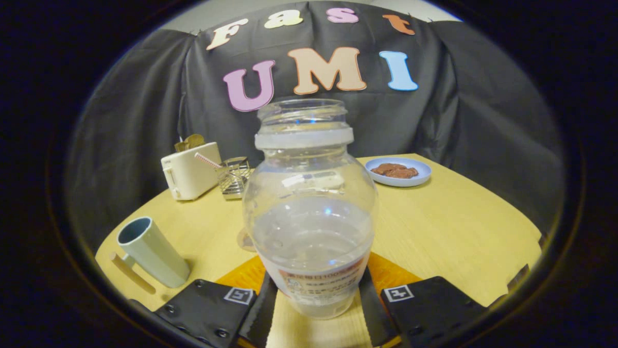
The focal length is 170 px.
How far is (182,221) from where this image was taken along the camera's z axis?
303mm

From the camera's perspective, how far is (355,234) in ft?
0.218

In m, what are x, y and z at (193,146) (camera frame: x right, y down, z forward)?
(-0.397, -0.115, 0.473)

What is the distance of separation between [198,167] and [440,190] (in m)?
0.669

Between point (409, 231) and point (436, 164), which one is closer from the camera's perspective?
point (409, 231)

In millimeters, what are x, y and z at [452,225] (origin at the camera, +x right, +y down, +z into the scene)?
(232, 93, 188)

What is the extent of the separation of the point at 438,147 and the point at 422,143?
0.298 feet

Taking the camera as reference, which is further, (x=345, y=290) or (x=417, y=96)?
(x=417, y=96)

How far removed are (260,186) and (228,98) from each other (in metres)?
0.937

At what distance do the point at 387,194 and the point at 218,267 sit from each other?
0.350 meters

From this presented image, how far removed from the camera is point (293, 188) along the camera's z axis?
67 mm

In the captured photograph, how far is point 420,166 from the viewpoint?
0.415m

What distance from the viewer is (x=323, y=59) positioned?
628mm

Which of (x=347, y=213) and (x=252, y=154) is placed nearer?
(x=347, y=213)

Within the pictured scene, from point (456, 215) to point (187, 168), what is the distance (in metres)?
0.655

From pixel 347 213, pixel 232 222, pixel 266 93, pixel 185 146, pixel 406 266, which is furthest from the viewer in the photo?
pixel 266 93

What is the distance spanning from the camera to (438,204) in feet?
0.836

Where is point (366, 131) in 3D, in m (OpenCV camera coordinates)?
(0.259, -0.225, 0.720)

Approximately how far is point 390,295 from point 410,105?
0.820 meters

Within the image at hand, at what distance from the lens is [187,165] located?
40.0 cm

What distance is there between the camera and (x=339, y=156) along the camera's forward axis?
72 millimetres

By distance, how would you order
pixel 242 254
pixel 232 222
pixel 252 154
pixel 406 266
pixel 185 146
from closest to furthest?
1. pixel 406 266
2. pixel 242 254
3. pixel 232 222
4. pixel 185 146
5. pixel 252 154

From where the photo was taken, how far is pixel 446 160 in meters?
0.640
